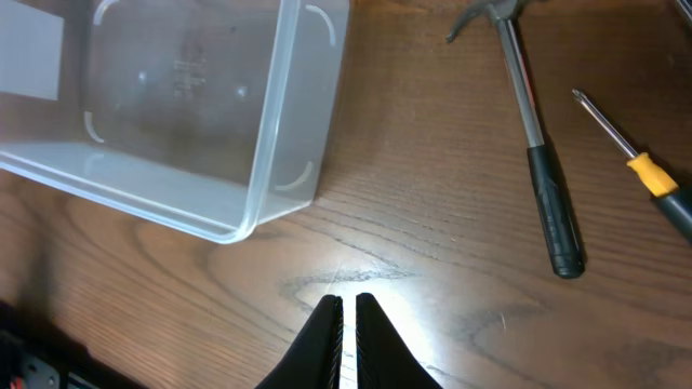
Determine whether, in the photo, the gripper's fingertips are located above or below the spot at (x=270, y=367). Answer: The gripper's fingertips appear above the spot at (x=270, y=367) in the photo.
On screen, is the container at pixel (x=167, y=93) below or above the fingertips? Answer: In the camera image, the container at pixel (x=167, y=93) is above the fingertips.
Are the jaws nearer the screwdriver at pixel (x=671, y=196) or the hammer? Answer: It's the hammer.
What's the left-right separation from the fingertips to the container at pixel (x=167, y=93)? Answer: It comes to 16.6 cm to the left.
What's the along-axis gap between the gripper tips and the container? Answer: 26.2 cm ahead.
